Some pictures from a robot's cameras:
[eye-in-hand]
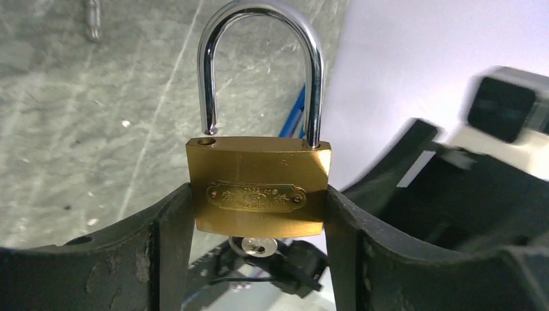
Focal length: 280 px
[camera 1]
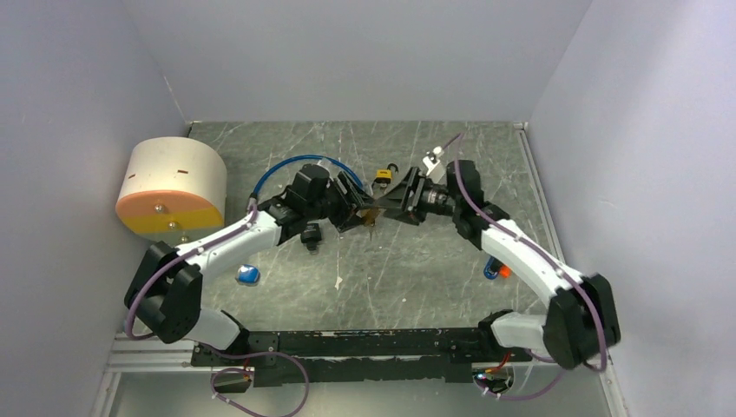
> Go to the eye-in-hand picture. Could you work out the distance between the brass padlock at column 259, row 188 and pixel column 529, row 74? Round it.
8 inches
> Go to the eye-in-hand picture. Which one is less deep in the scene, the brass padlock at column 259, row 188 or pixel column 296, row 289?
the brass padlock at column 259, row 188
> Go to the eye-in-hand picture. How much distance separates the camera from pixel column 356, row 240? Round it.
3 inches
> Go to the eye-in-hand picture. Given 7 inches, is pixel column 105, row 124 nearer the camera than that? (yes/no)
no
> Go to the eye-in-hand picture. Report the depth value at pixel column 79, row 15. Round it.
8 inches
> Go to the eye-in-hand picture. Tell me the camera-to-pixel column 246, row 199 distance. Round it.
5 inches
